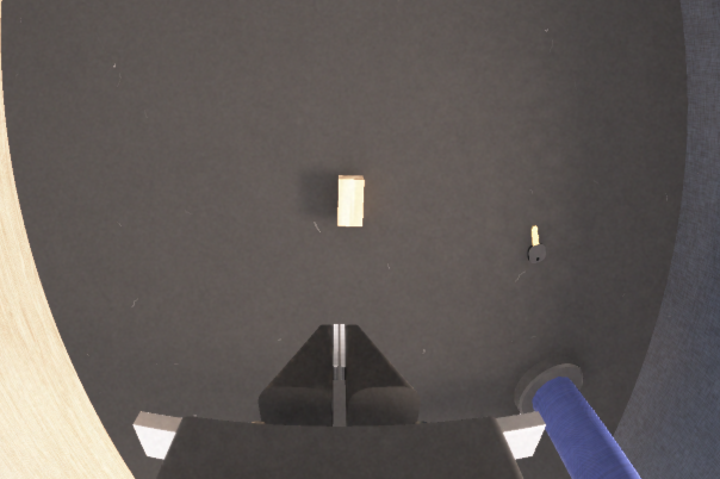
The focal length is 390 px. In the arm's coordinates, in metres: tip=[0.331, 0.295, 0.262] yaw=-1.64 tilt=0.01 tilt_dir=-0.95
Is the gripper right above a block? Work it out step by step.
Block: pixel (351, 200)
Going straight down, the gripper lands at: (338, 200)
Gap right in the picture ≈ 0.010 m
Gap up in the picture ≈ 0.000 m
Picture right, in the arm's axes = (cos(yaw), sin(yaw)) = (cos(-1.64), sin(-1.64)) = (-0.069, -0.998)
Picture up, in the arm's axes = (-sin(yaw), cos(yaw)) = (0.998, -0.069)
Move = gap right × picture right + gap up × picture up = 0.010 × (-0.069, -0.998) + 0.000 × (0.998, -0.069) = (-0.001, -0.010) m
New position = tip + move = (0.331, 0.295) + (-0.001, -0.010) = (0.330, 0.285) m
Length of the move = √((-0.001)² + (-0.010)²) = 0.010 m
Lined up (within 0.02 m)? 0.010 < 0.02, so yes
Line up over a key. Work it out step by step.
Key: pixel (535, 248)
Going straight down, the gripper lands at: (338, 200)
Gap right in the picture ≈ 0.192 m
Gap up in the picture ≈ -0.049 m
Picture right, in the arm's axes = (cos(yaw), sin(yaw)) = (cos(-1.64), sin(-1.64)) = (-0.069, -0.998)
Picture up, in the arm's axes = (-sin(yaw), cos(yaw)) = (0.998, -0.069)
Move = gap right × picture right + gap up × picture up = 0.192 × (-0.069, -0.998) + (-0.049) × (0.998, -0.069) = (-0.062, -0.188) m
New position = tip + move = (0.331, 0.295) + (-0.062, -0.188) = (0.269, 0.107) m
Length of the move = √((-0.062)² + (-0.188)²) = 0.198 m
Already lined up (within 0.02 m)? 0.198 ≥ 0.02, so no
